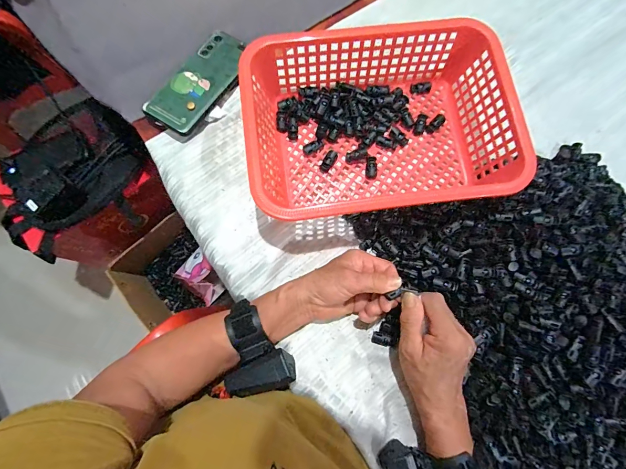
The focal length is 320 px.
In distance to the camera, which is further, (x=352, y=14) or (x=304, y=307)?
(x=352, y=14)

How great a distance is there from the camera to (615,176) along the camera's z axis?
0.413m

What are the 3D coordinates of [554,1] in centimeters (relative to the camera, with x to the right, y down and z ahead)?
(35.5, -34.2, 47.0)

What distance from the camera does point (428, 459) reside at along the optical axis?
0.326 m

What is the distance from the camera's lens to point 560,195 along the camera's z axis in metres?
0.374

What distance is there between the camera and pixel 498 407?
33.9cm

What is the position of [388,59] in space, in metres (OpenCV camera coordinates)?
(0.095, -0.219, 0.404)

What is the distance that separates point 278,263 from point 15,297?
0.868m

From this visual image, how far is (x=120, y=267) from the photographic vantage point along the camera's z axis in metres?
0.834

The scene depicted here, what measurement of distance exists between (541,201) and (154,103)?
48.3cm

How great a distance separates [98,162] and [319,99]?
1.535 ft

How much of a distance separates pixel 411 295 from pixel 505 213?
15.3 cm

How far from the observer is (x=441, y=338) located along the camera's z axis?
0.305 meters

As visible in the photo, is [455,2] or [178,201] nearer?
[178,201]

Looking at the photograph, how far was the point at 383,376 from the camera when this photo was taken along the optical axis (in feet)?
1.210

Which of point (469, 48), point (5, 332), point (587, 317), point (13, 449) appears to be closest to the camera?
point (13, 449)

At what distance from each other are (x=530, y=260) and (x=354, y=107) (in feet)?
0.897

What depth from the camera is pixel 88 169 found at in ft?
2.035

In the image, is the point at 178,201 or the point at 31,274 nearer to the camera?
the point at 178,201

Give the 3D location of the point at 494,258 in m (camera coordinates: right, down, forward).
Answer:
(0.200, 0.026, 0.354)

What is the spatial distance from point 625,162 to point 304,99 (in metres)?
0.431

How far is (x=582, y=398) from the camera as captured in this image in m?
0.324

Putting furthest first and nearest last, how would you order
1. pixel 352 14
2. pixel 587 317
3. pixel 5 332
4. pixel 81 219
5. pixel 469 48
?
pixel 5 332, pixel 81 219, pixel 352 14, pixel 469 48, pixel 587 317
